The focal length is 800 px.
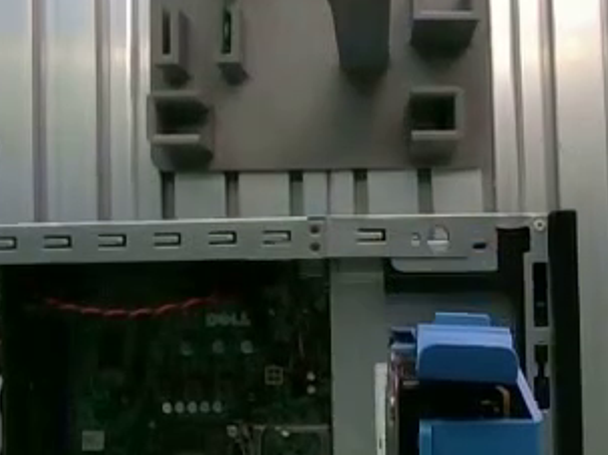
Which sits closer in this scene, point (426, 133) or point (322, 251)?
point (322, 251)

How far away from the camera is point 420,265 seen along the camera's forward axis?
316 millimetres

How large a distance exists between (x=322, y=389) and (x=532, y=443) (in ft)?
1.151

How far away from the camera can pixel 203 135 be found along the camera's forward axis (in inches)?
18.98

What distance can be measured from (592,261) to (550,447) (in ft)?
0.640

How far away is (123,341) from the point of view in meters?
0.483

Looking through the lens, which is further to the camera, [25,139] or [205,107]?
[25,139]

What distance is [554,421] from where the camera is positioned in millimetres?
309

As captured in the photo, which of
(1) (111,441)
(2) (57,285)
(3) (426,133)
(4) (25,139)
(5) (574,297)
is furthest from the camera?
(4) (25,139)

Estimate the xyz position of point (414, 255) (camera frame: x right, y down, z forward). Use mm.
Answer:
(45, 11, 315)

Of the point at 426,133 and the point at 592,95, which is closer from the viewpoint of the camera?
the point at 426,133

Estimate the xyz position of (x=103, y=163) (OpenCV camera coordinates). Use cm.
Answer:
(-12.2, -3.9, 50.9)

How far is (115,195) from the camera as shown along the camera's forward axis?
506 millimetres

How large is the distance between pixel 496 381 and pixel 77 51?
0.443m

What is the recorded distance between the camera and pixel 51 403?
46.3 cm

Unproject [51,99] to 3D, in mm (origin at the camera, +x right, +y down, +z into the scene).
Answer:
(-154, -79, 517)

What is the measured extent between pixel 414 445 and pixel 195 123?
1.225ft

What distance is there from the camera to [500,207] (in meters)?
0.482

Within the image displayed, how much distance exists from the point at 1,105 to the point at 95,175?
0.242ft

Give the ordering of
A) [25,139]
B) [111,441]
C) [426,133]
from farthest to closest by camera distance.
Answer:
[25,139]
[111,441]
[426,133]

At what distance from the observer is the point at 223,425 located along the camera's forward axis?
1.546ft

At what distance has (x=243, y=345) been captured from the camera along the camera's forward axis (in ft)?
1.530

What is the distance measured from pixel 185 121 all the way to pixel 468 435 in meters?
0.382
